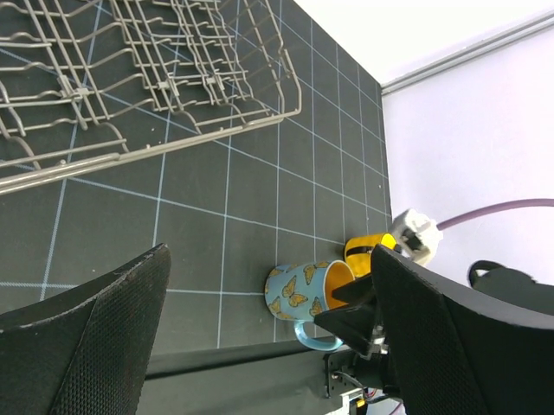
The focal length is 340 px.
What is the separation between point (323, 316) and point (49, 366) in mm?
376

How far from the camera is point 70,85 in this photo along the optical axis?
34.9cm

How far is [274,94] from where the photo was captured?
627mm

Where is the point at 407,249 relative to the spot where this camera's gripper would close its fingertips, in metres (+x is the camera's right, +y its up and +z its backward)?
(0.138, -0.023, -0.203)

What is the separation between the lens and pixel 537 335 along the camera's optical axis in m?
0.054

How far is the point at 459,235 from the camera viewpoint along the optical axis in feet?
2.785

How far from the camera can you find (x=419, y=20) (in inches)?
31.95

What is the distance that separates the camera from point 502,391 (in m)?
0.066

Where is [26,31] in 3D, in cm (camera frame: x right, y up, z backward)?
(-24.9, 17.6, -33.3)

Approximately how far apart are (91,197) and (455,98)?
36.65 inches

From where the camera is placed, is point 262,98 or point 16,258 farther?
point 262,98

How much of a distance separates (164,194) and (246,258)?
0.511 ft

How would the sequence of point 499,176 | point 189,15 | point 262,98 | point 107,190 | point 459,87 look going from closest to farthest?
point 107,190 → point 189,15 → point 262,98 → point 499,176 → point 459,87

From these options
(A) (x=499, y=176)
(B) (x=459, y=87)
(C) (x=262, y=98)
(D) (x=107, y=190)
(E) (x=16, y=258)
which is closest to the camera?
(E) (x=16, y=258)

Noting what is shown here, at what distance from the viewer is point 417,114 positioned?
98.5 cm

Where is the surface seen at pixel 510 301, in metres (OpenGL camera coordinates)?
(0.194, -0.077, -0.280)

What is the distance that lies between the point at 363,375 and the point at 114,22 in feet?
2.213

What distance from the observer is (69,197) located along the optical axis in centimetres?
34.3

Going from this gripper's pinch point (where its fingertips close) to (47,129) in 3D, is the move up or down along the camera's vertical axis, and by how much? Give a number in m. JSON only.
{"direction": "up", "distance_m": 0.098}

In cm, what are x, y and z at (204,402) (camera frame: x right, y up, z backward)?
(-8.9, -23.6, -41.2)

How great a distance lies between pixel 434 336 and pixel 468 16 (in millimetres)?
963

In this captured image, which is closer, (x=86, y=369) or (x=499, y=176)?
(x=86, y=369)

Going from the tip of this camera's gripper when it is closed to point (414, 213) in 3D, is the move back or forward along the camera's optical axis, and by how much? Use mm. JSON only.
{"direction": "forward", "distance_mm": 206}

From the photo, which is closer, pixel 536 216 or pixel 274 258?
pixel 274 258

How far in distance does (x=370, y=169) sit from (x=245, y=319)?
543 mm

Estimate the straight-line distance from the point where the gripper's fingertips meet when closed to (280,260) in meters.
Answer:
0.416

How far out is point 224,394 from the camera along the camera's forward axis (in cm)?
43.4
